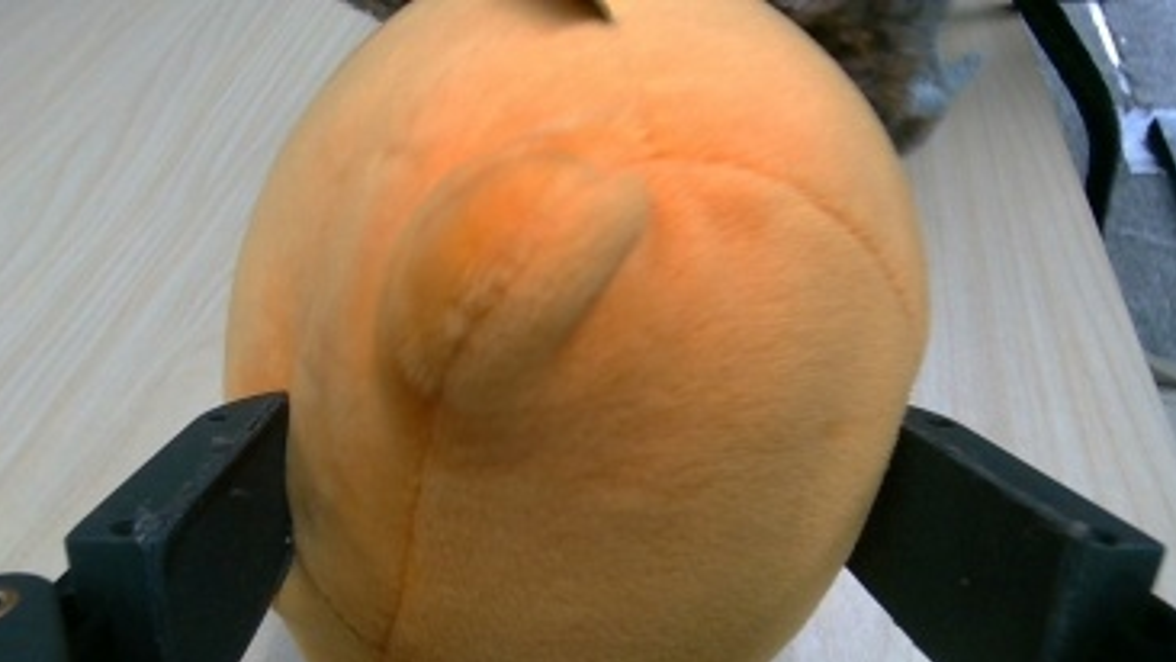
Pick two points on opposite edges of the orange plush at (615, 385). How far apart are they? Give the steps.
Real size ≈ 8.6 cm
Opposite edges: (229, 385), (907, 385)
Apparent size = 907 - 229 = 678 px
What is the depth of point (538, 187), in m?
0.066
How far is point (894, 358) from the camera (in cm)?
7.4
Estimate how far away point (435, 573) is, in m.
0.075
